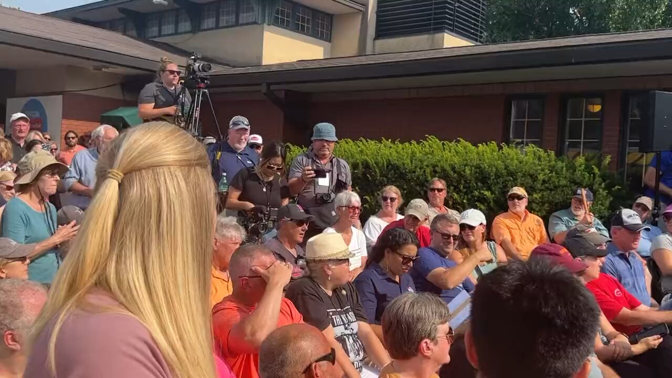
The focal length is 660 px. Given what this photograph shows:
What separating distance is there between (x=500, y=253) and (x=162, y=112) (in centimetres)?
400

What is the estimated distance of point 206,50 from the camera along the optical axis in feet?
61.7

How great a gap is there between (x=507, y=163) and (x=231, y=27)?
36.6 feet

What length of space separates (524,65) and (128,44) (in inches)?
386

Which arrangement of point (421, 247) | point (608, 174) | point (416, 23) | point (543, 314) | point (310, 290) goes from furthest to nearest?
point (416, 23) → point (608, 174) → point (421, 247) → point (310, 290) → point (543, 314)

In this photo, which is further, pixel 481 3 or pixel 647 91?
pixel 481 3

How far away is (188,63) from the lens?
864 centimetres

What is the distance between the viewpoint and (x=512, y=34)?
27188 millimetres

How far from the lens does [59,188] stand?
6.77m

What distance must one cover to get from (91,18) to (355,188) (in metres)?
15.7

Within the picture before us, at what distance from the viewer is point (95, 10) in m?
21.1

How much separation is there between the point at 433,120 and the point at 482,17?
918cm

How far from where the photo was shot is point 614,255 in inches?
253

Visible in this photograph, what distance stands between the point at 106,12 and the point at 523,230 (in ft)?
57.1

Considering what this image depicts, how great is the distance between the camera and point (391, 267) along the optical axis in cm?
536

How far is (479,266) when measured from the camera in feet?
20.2

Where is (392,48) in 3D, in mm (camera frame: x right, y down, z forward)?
(1617, -4038, 18938)

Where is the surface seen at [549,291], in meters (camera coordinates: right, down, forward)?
(0.57, 0.27, 1.75)

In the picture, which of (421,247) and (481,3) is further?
(481,3)

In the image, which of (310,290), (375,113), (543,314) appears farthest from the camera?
(375,113)

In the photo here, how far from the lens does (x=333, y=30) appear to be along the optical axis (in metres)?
19.6

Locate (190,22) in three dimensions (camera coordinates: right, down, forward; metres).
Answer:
(-4.23, -4.86, 19.28)

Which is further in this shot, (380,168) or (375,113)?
(375,113)
